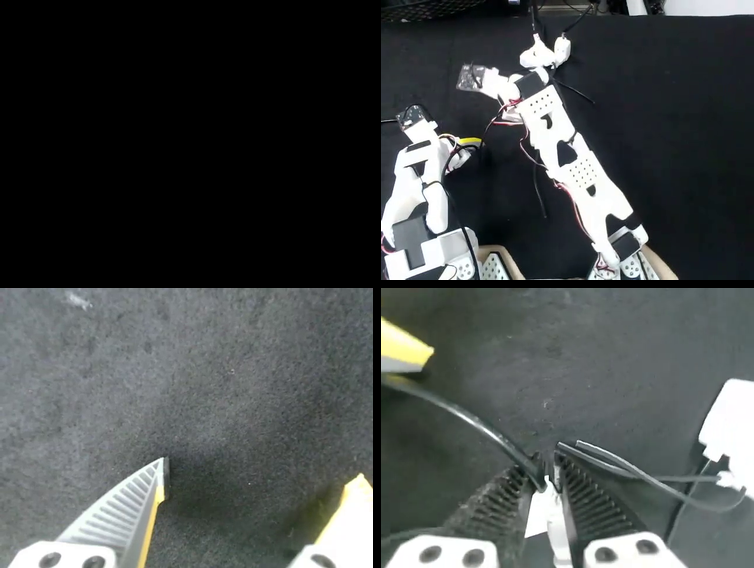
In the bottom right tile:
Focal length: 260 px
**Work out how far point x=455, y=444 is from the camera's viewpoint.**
about 0.161 m

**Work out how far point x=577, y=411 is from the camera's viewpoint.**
about 0.174 m

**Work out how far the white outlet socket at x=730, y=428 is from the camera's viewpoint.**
about 0.186 m

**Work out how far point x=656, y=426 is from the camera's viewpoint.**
about 0.190 m

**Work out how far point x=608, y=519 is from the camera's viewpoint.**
about 0.090 m

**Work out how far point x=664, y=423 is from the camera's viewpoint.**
about 0.191 m

